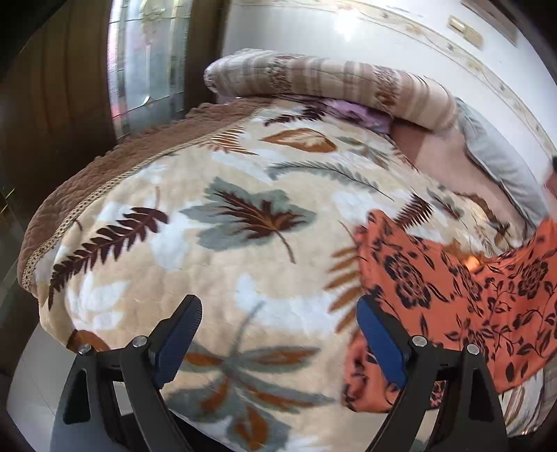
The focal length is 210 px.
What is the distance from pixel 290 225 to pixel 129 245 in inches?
7.48

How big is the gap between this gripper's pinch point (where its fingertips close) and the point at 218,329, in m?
0.075

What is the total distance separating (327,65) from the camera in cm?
39.2

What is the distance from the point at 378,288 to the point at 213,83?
71.2 centimetres

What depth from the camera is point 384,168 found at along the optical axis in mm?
470

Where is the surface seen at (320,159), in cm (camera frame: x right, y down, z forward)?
(8.5, -15.5, 39.5)

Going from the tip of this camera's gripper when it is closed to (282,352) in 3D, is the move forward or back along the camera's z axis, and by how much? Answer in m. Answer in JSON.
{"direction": "forward", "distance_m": 0.031}

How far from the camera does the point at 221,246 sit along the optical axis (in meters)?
0.218

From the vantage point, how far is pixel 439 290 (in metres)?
0.217

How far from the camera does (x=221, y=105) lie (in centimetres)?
45.9

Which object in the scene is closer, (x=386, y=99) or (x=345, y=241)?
(x=345, y=241)

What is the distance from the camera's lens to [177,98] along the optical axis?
703 mm

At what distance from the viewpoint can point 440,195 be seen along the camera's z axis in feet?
1.525

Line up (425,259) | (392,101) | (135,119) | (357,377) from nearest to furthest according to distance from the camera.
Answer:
(357,377), (425,259), (392,101), (135,119)

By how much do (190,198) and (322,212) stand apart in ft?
0.585

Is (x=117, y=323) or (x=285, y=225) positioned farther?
(x=285, y=225)

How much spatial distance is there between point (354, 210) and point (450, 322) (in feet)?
0.719

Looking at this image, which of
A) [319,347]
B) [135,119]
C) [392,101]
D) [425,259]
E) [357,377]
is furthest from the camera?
[135,119]

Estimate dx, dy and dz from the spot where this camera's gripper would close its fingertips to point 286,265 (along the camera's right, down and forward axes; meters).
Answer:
(0.009, -0.007, 0.090)

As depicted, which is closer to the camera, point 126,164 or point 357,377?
point 357,377

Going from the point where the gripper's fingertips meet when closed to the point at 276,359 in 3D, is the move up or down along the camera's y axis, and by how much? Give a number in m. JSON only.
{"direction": "down", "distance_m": 0.066}

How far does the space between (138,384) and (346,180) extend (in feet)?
1.294

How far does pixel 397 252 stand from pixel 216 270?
21.4cm

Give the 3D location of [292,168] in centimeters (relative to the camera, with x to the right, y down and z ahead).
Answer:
(2.6, -12.0, 35.3)

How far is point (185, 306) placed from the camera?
0.096m

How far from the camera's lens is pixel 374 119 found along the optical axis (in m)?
0.498

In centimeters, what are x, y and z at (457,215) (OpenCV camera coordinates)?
(48.4, -6.1, 42.3)
